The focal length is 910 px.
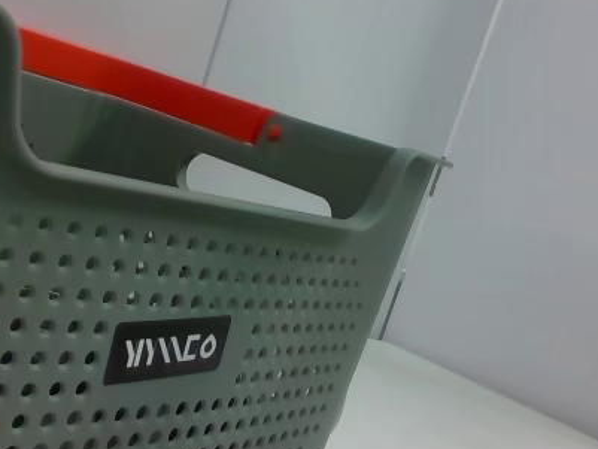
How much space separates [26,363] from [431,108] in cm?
69.2

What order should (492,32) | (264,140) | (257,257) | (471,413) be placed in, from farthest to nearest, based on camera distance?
1. (492,32)
2. (471,413)
3. (264,140)
4. (257,257)

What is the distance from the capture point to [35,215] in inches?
9.67

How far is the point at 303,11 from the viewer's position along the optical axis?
0.703 metres

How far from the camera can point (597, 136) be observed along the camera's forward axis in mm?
880

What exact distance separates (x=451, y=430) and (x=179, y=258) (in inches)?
18.77

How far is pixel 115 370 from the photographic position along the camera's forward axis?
0.289 m

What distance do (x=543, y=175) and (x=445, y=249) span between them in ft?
0.401

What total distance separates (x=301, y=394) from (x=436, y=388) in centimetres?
47.7

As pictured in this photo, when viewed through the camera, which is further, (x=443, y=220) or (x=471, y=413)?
(x=443, y=220)

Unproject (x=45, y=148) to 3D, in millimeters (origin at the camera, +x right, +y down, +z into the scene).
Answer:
(-150, -45, 532)

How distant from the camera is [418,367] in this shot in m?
0.908

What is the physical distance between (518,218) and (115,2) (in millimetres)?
501

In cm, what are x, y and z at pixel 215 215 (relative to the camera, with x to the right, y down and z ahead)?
(-2.8, -0.3, 30.0)

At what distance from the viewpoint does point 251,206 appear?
1.014 ft

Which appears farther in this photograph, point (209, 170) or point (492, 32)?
point (492, 32)

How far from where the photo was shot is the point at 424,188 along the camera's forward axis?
42.1 cm

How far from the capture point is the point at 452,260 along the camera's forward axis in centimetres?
94.8

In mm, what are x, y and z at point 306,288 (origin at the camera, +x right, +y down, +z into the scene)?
(3, 26, 367)

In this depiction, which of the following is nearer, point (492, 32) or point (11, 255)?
point (11, 255)

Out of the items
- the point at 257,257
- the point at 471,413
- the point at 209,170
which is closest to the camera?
the point at 257,257

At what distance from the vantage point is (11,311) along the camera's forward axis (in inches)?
9.88

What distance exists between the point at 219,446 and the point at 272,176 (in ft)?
0.667
